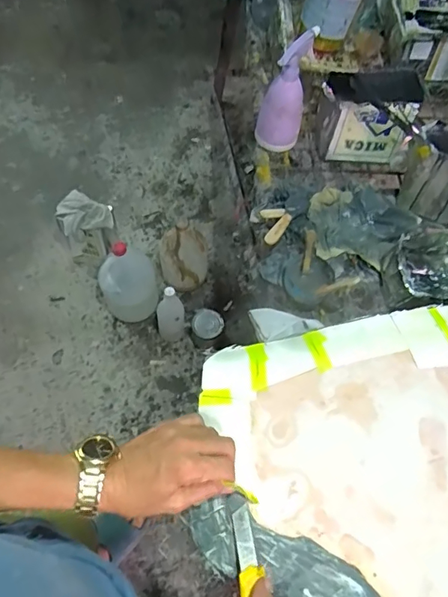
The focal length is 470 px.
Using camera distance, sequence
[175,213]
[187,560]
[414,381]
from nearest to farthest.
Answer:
[414,381], [187,560], [175,213]

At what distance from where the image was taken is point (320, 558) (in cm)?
43.6

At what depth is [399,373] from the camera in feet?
1.727

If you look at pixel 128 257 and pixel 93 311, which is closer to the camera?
pixel 128 257

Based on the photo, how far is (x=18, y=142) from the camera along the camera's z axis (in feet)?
6.236

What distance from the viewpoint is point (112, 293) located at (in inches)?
56.15

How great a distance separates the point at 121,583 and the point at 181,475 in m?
0.248

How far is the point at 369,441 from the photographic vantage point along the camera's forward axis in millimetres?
489

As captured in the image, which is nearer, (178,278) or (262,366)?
(262,366)

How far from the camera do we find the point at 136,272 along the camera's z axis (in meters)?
1.375

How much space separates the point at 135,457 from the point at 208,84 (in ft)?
6.493

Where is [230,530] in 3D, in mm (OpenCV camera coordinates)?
(7, 222, 448)

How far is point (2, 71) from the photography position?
6.978 feet

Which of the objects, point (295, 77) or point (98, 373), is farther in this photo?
point (98, 373)

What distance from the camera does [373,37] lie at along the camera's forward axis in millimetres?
1068

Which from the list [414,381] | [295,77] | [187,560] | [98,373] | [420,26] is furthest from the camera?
[98,373]

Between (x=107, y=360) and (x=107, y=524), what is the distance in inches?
18.83

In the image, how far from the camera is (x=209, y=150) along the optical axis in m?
1.945

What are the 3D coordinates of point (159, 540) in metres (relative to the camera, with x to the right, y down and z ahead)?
(-0.168, 0.631, 1.223)

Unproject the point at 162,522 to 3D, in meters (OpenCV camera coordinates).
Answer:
(-0.162, 0.589, 1.234)

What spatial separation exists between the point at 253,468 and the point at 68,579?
0.627 ft

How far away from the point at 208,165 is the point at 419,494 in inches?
64.58

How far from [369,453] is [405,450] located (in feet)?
0.126
